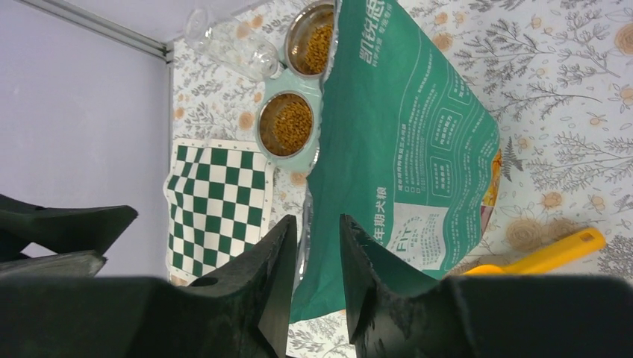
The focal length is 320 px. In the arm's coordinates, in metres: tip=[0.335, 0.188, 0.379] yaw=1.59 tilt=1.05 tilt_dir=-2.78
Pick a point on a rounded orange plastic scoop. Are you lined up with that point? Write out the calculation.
Rounded orange plastic scoop: at (583, 242)
Spot straight below the gripper: (374, 218)
Error right in the picture ≈ 0.149 m
Error up in the picture ≈ -0.034 m
Picture right, in the arm's axes = (cos(yaw), sin(yaw)) = (cos(1.59), sin(1.59)) = (-0.019, 1.000)
Picture up, in the arm's axes = (-sin(yaw), cos(yaw)) = (-1.000, -0.019)
Move = error right × picture right + error up × picture up = 0.149 × (-0.019, 1.000) + (-0.034) × (-1.000, -0.019) = (0.031, 0.150) m
Target = tip + move = (0.335, 0.188) + (0.031, 0.150) = (0.366, 0.338) m
Distance to move = √(0.031² + 0.150²) = 0.153 m
Lined up (within 0.02 m)? 0.153 ≥ 0.02, so no
